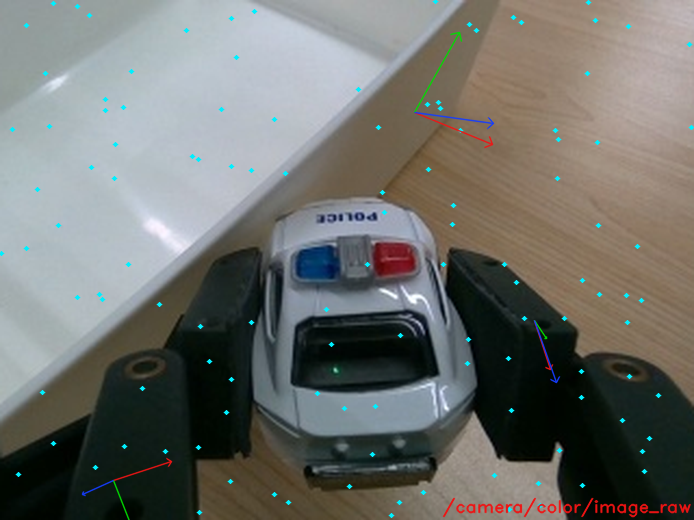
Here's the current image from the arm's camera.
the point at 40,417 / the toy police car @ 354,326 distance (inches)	2.0
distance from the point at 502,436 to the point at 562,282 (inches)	5.3
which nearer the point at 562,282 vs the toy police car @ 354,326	toy police car @ 354,326
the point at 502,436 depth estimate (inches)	3.1
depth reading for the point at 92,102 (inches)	9.4
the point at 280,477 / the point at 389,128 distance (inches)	4.7
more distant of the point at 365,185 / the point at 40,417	point at 365,185
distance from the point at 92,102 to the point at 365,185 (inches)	6.4
